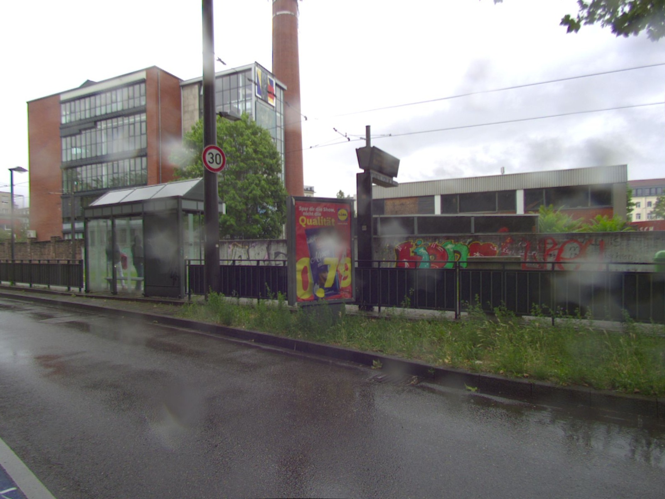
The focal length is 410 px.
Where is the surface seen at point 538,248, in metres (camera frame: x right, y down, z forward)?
(7.75, -0.05, 16.26)

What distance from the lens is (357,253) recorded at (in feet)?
26.1

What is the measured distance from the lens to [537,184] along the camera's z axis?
21631 millimetres

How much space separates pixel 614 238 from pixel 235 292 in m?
14.1

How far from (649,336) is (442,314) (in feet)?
9.56

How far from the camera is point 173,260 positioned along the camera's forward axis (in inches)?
406

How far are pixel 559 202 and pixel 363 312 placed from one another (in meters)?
18.0

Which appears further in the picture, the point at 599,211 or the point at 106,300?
the point at 599,211

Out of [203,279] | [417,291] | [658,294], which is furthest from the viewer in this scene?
[203,279]

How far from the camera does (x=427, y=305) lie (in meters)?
7.46

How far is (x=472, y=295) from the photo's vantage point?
724 centimetres

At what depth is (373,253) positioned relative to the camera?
26.7ft

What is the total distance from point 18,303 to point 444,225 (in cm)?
1581

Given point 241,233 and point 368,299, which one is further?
point 241,233

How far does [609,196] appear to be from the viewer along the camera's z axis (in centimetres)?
2261

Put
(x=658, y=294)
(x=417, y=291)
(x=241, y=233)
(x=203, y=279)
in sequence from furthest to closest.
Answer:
(x=241, y=233)
(x=203, y=279)
(x=417, y=291)
(x=658, y=294)

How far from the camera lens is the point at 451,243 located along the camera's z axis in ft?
55.4

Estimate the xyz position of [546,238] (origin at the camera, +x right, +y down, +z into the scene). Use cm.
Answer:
(799, -38, 1619)

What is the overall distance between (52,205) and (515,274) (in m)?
48.4

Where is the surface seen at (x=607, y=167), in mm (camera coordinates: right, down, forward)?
(12917, -3771, 20579)

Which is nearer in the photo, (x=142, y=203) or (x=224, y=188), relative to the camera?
(x=142, y=203)

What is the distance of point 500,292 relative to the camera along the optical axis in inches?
277

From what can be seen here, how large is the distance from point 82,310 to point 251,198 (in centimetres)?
2068
